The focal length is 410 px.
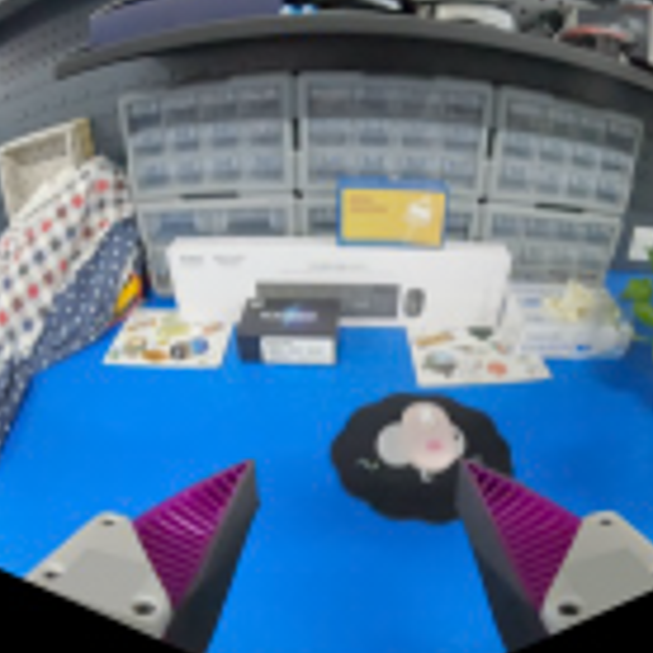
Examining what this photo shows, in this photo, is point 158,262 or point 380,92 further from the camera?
point 158,262

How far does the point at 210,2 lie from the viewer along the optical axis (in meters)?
0.386

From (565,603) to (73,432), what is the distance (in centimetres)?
60.5

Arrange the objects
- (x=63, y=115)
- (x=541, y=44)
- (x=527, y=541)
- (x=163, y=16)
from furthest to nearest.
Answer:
(x=63, y=115), (x=163, y=16), (x=541, y=44), (x=527, y=541)

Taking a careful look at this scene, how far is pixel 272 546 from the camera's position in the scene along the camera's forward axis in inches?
15.08

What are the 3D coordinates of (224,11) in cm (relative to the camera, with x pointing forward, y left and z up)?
(39.5, 13.6, 39.0)

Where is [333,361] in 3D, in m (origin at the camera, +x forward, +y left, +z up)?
(0.603, -0.010, -0.052)

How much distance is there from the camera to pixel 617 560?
67 mm

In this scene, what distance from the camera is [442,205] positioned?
0.550 metres

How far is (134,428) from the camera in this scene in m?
0.510

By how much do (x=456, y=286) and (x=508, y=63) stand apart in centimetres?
44.0

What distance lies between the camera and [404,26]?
0.348 metres

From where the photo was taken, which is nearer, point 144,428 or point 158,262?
point 144,428

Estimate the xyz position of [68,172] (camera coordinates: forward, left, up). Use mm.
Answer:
(636, 499, 284)

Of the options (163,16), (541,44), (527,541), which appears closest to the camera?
(527,541)

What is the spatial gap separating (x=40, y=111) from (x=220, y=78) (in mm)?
554

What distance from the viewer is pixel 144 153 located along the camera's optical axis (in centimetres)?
59.6

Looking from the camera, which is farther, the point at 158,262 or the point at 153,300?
the point at 153,300

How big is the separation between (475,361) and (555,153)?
358 mm

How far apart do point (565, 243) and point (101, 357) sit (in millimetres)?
827

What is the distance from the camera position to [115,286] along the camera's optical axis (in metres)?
0.664

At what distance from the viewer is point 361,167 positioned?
59.5cm

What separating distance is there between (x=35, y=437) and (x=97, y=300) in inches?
10.29
